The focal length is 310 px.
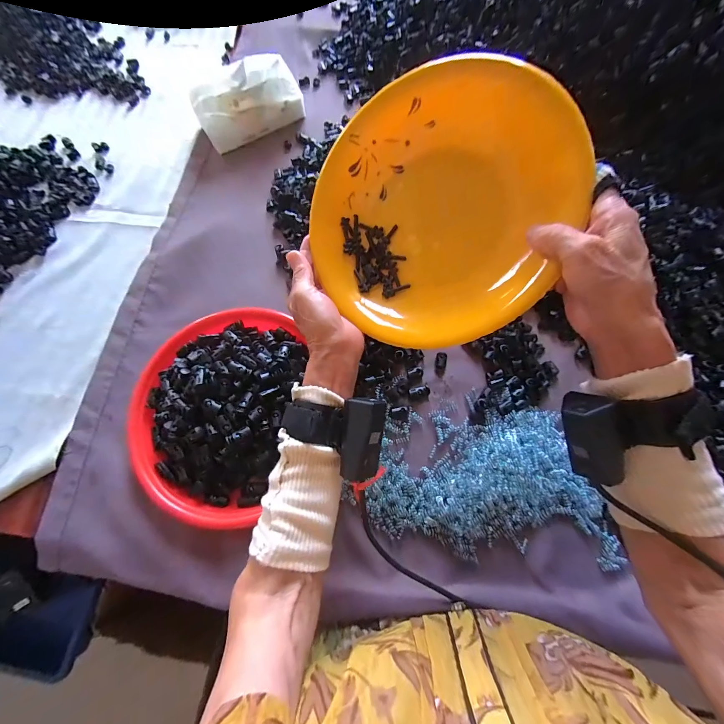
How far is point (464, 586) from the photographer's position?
339mm

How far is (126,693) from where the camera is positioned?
1.441 m

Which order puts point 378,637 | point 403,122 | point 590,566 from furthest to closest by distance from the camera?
point 590,566 > point 403,122 > point 378,637

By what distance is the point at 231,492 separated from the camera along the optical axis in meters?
0.367

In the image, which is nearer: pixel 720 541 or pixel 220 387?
pixel 720 541

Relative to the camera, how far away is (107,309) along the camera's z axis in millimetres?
450

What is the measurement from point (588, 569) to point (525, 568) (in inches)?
2.75

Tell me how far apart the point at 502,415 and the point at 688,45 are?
1.916 ft

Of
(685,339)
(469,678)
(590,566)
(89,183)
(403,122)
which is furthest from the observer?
(89,183)

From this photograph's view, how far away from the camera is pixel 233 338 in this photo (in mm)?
397

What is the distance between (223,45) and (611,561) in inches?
40.71

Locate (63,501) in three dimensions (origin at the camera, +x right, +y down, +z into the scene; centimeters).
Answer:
(-35.3, 16.5, 36.9)

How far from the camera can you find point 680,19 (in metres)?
0.438

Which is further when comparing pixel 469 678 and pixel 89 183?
pixel 89 183

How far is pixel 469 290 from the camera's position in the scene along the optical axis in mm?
292

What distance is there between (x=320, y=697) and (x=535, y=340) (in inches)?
16.47

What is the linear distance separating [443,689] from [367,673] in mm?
54

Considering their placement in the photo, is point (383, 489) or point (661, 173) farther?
point (661, 173)

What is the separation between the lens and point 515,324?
425 mm

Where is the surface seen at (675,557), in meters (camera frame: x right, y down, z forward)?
(0.240, 0.149, 0.239)

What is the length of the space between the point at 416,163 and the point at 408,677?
42.5cm

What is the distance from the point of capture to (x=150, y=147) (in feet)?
1.766

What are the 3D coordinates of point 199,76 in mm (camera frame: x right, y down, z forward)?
(-306, -537, 587)
